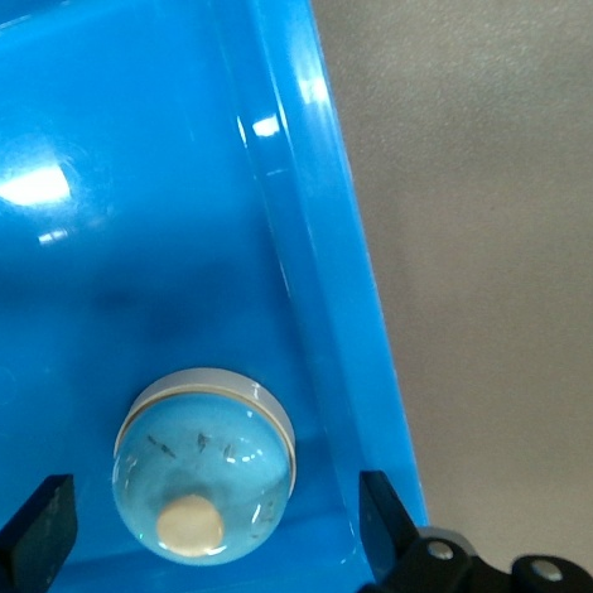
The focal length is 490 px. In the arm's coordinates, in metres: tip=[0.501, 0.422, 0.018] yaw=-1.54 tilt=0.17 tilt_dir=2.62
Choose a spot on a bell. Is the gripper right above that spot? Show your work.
Bell: at (202, 467)
Going straight down, the gripper lands at: (216, 482)
Error right in the picture ≈ -0.001 m
Error up in the picture ≈ 0.017 m
Picture right, in the arm's axes = (cos(yaw), sin(yaw)) = (cos(-1.54), sin(-1.54)) = (0.031, -1.000)
Picture up, in the arm's axes = (-sin(yaw), cos(yaw)) = (1.000, 0.031)
Move = error right × picture right + error up × picture up = -0.001 × (0.031, -1.000) + 0.017 × (1.000, 0.031) = (0.017, 0.002) m
Goal = tip + move = (0.501, 0.422) + (0.017, 0.002) = (0.518, 0.424) m
Distance to move = √(0.017² + 0.002²) = 0.017 m
Lined up (within 0.02 m)? 0.017 < 0.02, so yes
